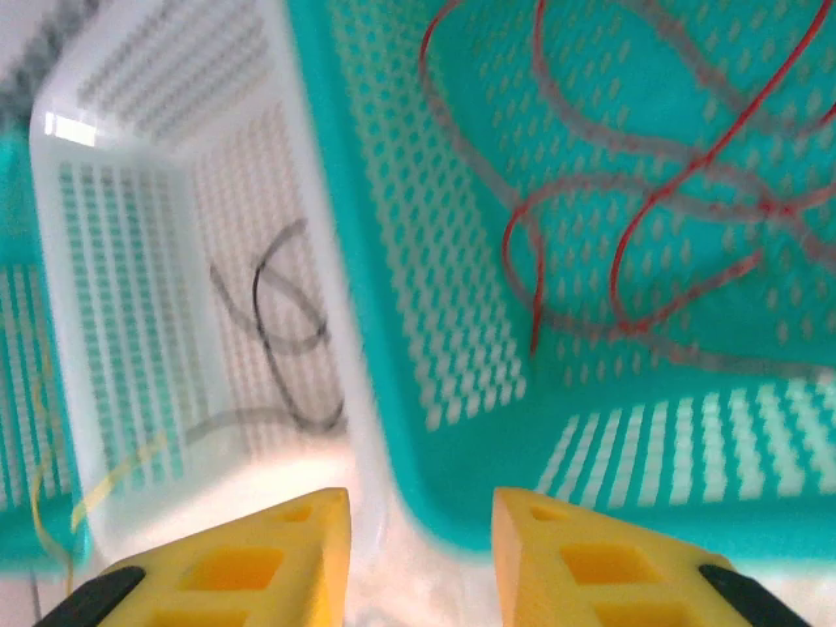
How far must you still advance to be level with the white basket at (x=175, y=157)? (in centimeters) 38.3 cm.
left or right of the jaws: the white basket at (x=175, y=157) Left.
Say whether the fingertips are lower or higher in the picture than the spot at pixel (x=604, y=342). Lower.
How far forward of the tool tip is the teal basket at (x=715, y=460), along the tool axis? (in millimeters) 73 mm.
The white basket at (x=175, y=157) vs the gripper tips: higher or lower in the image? Higher.
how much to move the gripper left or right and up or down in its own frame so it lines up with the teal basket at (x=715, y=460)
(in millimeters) Right 106 mm; down 53 mm.
